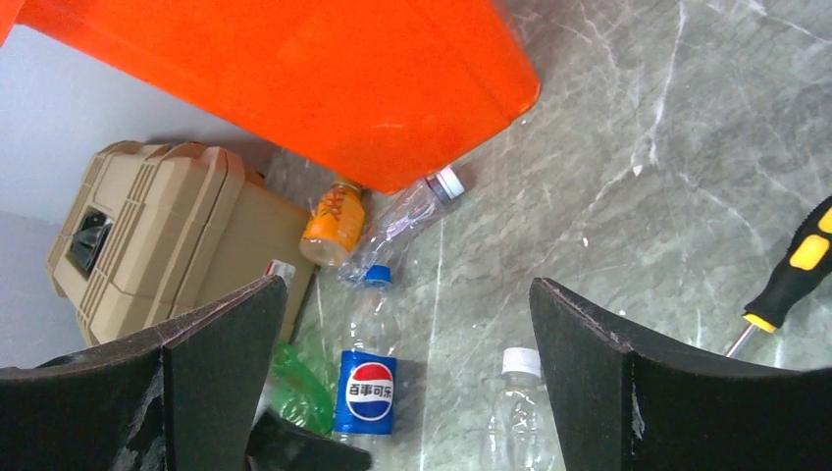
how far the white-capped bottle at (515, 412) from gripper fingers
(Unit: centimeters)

About 26.3 centimeters straight-line.

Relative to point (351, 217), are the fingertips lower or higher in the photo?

The fingertips are lower in the photo.

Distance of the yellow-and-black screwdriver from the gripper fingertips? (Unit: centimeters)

Looks like 26.0 centimeters.

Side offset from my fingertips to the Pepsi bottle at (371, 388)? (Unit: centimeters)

About 4.5 centimeters to the left, I think.

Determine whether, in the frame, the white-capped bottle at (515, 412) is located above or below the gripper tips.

In the frame, the white-capped bottle at (515, 412) is below the gripper tips.

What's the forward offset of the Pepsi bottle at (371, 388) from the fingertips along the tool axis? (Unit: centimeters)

Roughly 6.7 centimeters.

